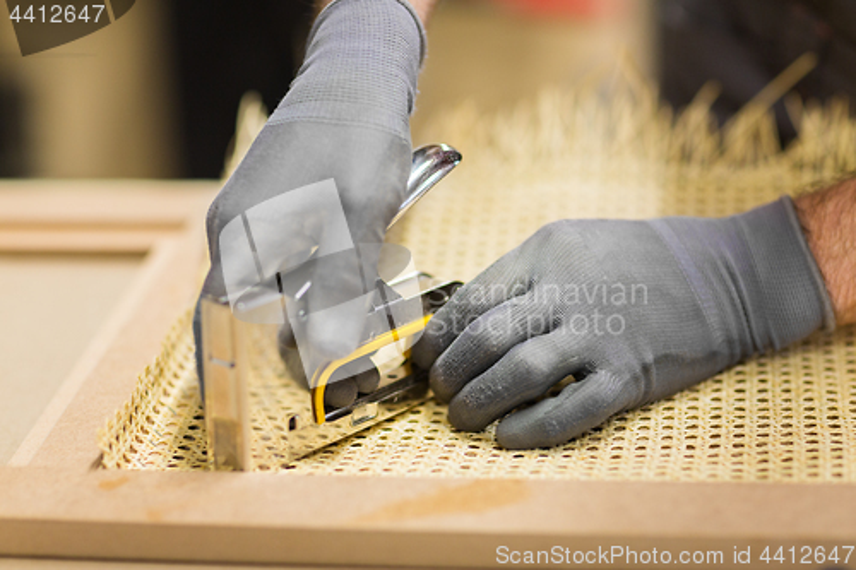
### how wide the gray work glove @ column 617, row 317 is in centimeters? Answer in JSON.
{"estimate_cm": 9.4}

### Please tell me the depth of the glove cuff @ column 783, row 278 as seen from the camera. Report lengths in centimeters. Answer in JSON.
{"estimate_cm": 57.4}

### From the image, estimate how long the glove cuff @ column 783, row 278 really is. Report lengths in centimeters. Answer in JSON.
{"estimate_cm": 7.4}

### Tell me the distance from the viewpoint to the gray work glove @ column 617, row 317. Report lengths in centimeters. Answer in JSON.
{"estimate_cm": 53.2}

